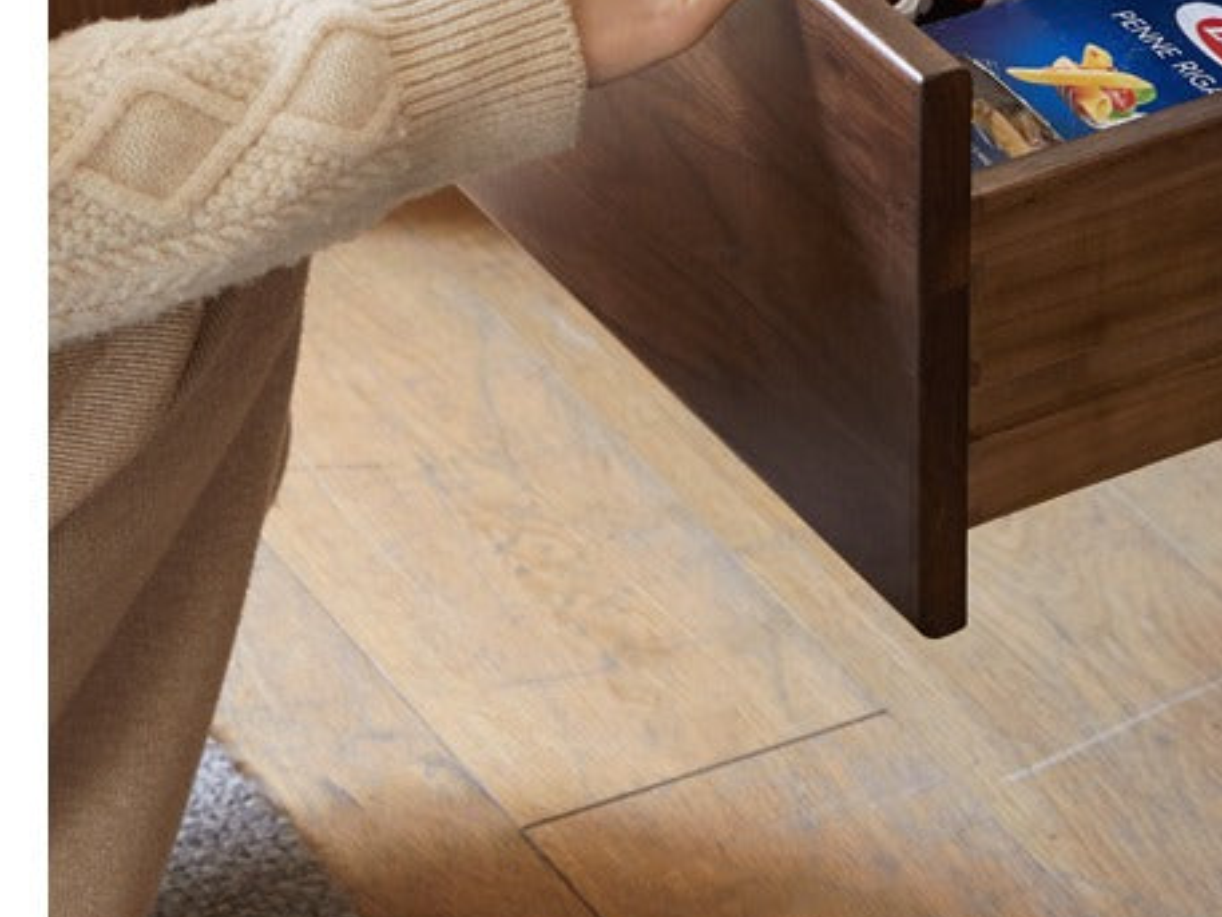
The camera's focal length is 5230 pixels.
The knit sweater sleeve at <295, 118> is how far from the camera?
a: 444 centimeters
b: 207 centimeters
b
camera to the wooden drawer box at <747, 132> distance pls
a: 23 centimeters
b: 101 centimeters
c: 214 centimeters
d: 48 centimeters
c
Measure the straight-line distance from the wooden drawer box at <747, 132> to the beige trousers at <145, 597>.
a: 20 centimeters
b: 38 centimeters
b
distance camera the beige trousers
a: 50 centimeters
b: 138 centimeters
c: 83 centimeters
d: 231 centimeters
d
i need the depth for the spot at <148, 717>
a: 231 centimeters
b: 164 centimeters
a
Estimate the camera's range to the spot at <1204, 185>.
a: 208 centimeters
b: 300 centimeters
a
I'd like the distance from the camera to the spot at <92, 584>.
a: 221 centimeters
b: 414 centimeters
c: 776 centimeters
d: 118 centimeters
a
